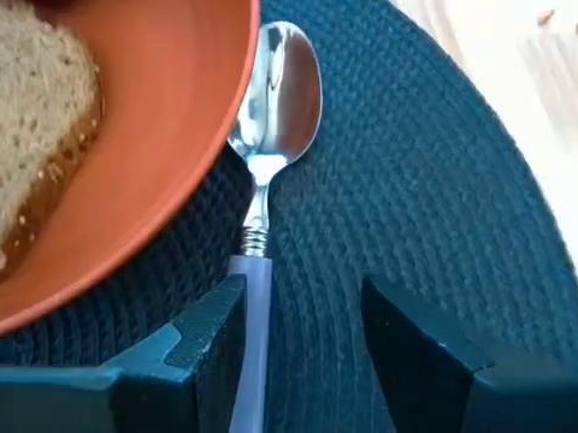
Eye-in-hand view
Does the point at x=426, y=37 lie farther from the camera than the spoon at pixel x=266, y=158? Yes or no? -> Yes
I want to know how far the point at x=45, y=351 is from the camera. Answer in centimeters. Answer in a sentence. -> The point at x=45, y=351 has a depth from the camera of 11.0 centimeters.
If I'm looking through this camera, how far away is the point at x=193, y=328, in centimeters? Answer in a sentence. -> The depth of the point at x=193, y=328 is 7.1 centimeters.
